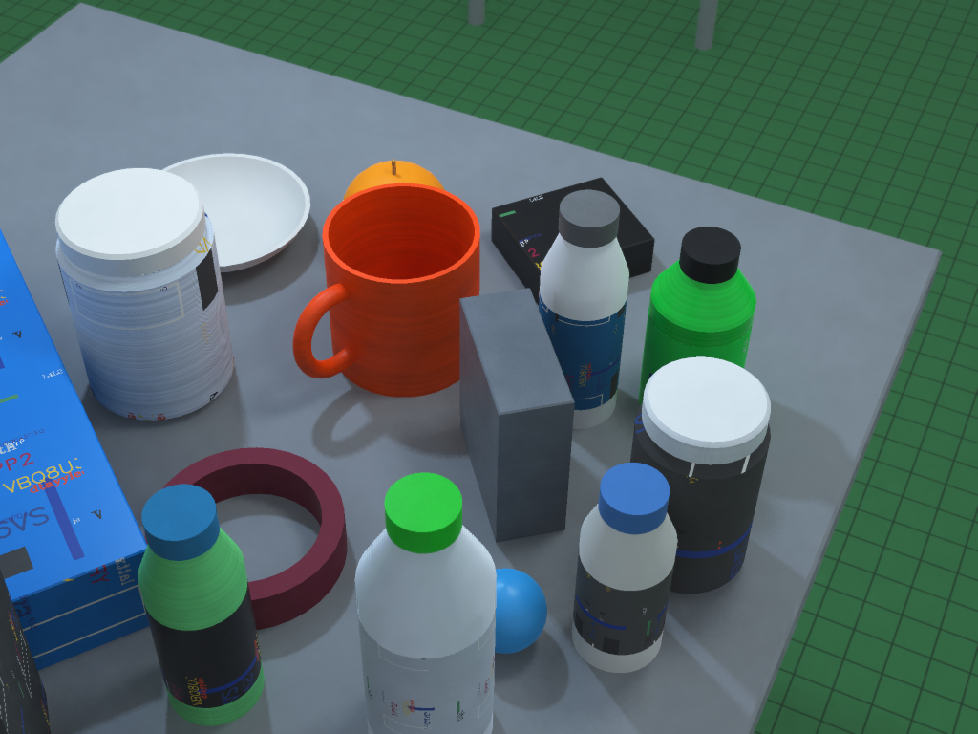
Question: Find the distance between the bottle located at (625, 571) and the jar located at (706, 462). Round it.
Answer: 6 cm

Question: Depth reading at the spot at (596, 360)? Round it.
Answer: 76 cm

Question: What depth would a depth sensor at the camera report for the jar located at (706, 462)? Round it.
Answer: 65 cm

Question: Which object, the spot at (64, 120) or the bottle located at (625, 571), has more distance to the camera?
Answer: The spot at (64, 120)

Question: Is the box located at (515, 414) at a shallower depth than the spot at (43, 297)? Write 1 for yes and 0 for no.
Answer: 1

Question: Of the spot at (875, 507) and the mug located at (393, 315), which is a longer way from the camera?
Answer: The spot at (875, 507)

